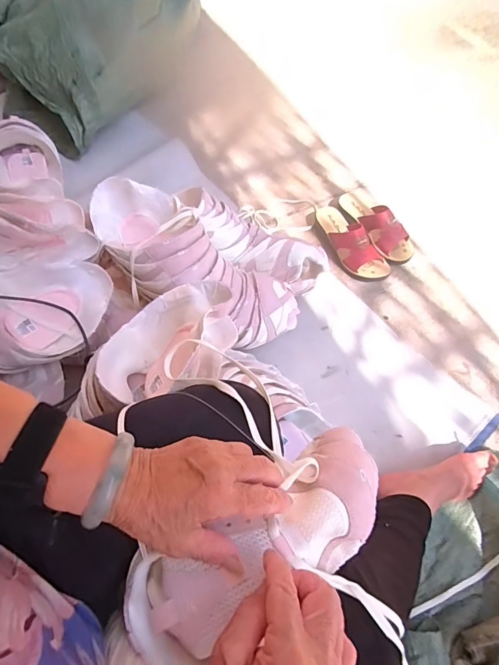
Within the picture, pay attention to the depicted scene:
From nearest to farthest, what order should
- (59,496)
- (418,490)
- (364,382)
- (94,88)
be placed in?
(59,496)
(418,490)
(364,382)
(94,88)

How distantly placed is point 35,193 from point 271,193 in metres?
0.55

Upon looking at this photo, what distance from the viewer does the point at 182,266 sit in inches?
25.46

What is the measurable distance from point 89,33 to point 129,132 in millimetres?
219

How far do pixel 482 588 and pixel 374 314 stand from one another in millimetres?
502

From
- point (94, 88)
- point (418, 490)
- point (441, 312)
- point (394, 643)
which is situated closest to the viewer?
point (394, 643)

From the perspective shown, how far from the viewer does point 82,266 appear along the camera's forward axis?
66.1 cm

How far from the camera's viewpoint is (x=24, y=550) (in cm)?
31.3

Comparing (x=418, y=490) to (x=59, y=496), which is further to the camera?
(x=418, y=490)

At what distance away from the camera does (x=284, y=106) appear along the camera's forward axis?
45.83 inches

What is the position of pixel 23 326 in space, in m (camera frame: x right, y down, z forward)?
(-0.359, -0.009, 0.631)

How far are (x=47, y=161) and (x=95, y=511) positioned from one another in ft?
3.14

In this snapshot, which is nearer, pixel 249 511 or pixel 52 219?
pixel 249 511

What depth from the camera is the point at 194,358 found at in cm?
45.0

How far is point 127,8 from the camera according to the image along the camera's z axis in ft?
3.12

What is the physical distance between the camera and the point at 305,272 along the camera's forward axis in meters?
0.85

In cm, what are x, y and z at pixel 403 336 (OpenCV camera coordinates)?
(32.4, 0.8, 83.7)

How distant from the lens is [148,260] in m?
0.64

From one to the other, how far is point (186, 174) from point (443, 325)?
714mm

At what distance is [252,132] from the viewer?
109.6 centimetres

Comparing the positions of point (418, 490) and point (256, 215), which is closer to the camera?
point (418, 490)

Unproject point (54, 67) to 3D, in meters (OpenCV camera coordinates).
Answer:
(-0.475, -0.645, 0.969)

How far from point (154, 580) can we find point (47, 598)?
8.0cm
